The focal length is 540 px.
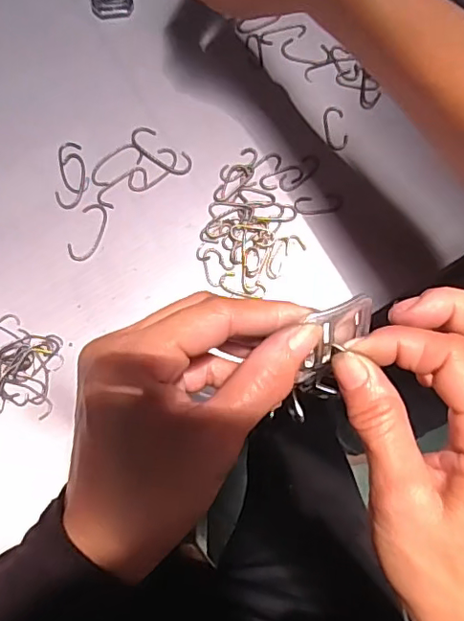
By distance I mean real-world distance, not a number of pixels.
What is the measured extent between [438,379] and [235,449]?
7.7cm

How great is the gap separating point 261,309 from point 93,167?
0.22m

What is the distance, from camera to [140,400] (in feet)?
0.59

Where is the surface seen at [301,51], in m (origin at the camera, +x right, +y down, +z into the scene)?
(0.051, -0.190, 0.396)

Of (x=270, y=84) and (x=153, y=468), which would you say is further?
(x=270, y=84)

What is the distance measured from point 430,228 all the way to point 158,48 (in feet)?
0.77

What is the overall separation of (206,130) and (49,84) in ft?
0.39

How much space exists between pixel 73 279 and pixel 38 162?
87mm

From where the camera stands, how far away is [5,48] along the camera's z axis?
385 mm

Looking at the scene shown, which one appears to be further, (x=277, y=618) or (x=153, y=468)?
(x=277, y=618)

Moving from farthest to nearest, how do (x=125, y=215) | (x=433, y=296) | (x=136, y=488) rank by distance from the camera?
(x=125, y=215) → (x=433, y=296) → (x=136, y=488)

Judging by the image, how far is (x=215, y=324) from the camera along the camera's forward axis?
19.3 cm

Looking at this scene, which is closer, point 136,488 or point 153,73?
point 136,488

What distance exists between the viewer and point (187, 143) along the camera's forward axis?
37.6 centimetres

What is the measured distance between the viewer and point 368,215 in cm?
37.4

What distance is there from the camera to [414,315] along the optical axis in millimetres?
212

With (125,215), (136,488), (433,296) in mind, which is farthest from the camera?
(125,215)

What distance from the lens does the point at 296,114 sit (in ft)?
1.26

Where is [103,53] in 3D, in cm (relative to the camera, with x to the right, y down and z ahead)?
(-9.3, -18.6, 38.6)

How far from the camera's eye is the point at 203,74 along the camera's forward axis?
1.268ft

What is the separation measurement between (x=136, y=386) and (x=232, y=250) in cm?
19.5

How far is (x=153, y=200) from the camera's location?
0.37 m

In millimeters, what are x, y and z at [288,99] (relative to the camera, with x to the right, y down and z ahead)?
(40, -152, 387)
